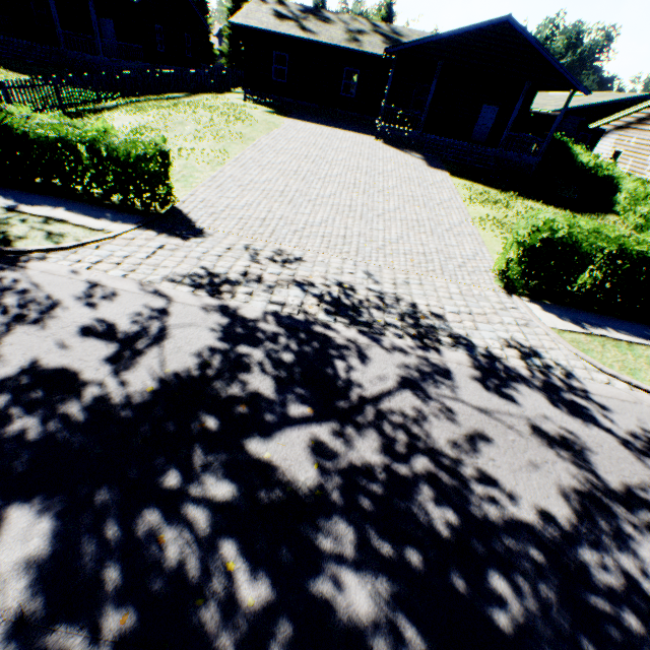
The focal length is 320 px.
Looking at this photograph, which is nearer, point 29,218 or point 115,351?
point 115,351

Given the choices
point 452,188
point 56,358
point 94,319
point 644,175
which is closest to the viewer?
point 56,358

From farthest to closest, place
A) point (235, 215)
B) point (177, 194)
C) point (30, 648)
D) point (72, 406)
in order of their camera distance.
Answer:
1. point (177, 194)
2. point (235, 215)
3. point (72, 406)
4. point (30, 648)

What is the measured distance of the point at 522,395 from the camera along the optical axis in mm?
5699

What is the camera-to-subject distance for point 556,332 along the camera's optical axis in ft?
24.7

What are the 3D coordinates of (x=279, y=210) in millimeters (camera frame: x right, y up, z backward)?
(-1468, 3711, -10555)

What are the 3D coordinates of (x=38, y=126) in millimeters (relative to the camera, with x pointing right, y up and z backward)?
(-7200, 4983, -8156)

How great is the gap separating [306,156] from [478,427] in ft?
47.6

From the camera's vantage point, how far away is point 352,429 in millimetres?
4543

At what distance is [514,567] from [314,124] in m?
23.5

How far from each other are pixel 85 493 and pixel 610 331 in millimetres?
10781

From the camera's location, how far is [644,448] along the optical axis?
17.1 feet

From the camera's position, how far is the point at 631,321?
8758 millimetres

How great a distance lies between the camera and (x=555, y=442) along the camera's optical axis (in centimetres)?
499

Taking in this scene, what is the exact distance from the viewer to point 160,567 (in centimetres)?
298

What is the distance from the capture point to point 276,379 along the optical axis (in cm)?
503

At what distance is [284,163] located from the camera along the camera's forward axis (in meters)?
14.2

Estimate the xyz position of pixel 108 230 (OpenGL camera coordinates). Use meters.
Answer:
(-5.13, 2.25, -7.69)

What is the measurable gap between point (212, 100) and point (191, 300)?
69.1 ft

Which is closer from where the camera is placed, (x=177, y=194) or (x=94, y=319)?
(x=94, y=319)

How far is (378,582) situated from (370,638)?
0.42m

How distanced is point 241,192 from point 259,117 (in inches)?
448

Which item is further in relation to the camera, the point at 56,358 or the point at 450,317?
the point at 450,317
